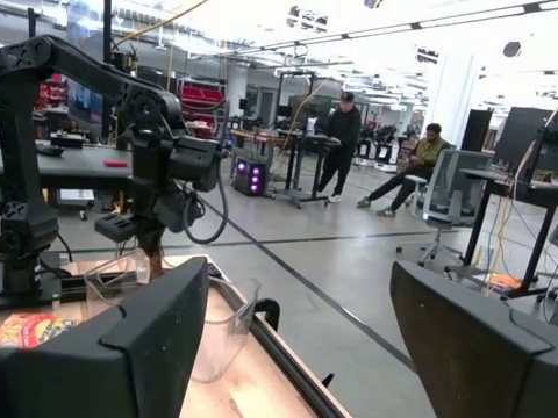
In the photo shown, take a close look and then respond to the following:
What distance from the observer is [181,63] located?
5.38 metres

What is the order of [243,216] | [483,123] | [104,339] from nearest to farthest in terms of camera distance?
[104,339] → [243,216] → [483,123]

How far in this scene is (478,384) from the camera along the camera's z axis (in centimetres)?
7.0

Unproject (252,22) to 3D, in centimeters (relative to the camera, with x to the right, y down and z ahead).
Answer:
(-37.6, -265.2, 535.8)

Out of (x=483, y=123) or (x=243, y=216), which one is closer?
(x=243, y=216)

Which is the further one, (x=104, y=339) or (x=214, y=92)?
(x=214, y=92)

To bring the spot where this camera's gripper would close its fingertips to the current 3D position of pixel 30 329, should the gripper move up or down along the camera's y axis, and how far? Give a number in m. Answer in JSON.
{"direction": "down", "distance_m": 0.159}

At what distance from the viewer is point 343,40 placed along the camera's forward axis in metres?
5.51

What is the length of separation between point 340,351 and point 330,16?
481.8 cm

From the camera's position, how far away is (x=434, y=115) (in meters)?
5.57

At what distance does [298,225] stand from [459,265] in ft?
5.63

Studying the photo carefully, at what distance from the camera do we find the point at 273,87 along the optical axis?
222.89 inches

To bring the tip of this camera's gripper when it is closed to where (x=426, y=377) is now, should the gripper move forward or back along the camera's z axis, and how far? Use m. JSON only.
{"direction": "back", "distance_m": 0.021}

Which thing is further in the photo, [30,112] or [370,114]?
[370,114]

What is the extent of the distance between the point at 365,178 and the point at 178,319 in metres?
6.38

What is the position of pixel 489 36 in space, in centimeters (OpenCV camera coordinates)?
(283.7, -232.6, 515.8)

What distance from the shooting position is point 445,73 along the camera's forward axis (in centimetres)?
541.9

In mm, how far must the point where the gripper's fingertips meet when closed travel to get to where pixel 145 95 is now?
501

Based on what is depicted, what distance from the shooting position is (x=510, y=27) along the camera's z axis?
16.509ft

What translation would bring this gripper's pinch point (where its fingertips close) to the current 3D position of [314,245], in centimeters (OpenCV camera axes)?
(34.9, 35.4, 376.0)

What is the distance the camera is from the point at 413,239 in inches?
179.59

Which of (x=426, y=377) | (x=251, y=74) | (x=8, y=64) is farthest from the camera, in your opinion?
(x=251, y=74)

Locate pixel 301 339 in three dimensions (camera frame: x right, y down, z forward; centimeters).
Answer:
(13.3, 78.1, 225.9)

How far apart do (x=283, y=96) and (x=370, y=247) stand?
9.255ft

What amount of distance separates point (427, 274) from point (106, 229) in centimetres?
53.4

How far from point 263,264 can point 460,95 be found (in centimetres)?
402.7

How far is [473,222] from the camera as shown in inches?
134.00
